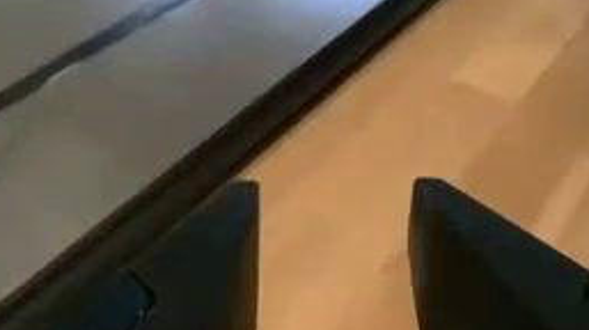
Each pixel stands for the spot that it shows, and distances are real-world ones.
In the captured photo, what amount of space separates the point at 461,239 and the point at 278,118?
0.354m

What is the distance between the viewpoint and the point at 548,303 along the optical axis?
7.0cm

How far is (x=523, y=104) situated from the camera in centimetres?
46.4

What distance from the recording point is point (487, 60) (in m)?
0.501

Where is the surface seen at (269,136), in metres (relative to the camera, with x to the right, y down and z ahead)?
(-0.015, -0.017, 0.432)

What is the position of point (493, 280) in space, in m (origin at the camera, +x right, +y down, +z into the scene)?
(0.020, 0.011, 0.077)

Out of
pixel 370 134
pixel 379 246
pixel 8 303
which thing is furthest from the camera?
pixel 370 134

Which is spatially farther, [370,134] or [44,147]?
[44,147]

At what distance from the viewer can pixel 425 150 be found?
0.433 metres

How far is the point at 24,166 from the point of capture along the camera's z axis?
66.65 inches

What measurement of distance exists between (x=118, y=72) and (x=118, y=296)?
1.976 m

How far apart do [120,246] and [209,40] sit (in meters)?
1.782

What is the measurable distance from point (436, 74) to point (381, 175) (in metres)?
0.107

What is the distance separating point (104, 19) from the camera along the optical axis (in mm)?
2181

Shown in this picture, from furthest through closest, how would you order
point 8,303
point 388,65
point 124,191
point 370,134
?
1. point 124,191
2. point 388,65
3. point 370,134
4. point 8,303

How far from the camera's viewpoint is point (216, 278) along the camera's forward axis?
74mm

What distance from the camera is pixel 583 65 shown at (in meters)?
0.495

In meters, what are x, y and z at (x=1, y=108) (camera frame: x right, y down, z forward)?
(-0.748, -0.144, 1.857)

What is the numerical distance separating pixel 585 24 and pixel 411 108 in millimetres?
170

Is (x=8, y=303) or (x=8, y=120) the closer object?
(x=8, y=303)

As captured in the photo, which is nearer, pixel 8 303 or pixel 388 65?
pixel 8 303

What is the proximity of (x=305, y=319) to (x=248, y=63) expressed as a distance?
170.4cm

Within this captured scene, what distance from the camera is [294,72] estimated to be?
0.457m
